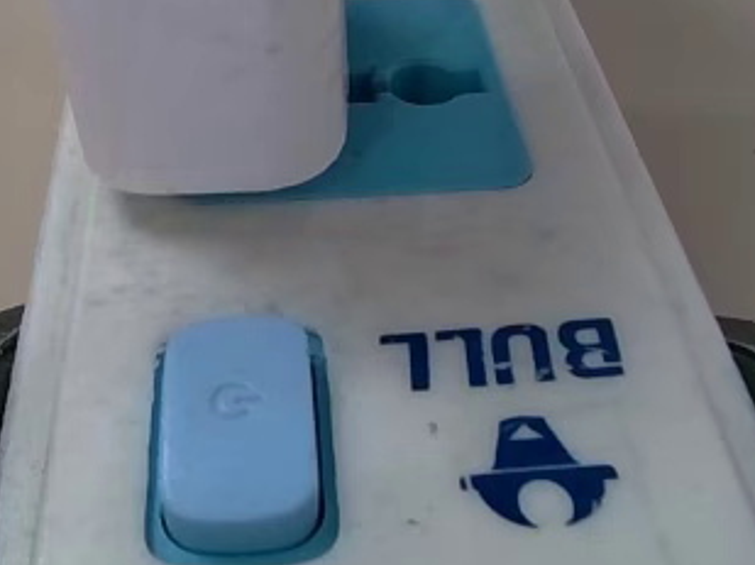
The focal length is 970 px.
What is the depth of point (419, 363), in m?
0.071
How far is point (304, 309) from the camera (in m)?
0.075
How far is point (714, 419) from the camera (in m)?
0.068
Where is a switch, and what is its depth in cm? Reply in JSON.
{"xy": [238, 478], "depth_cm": 6.4}
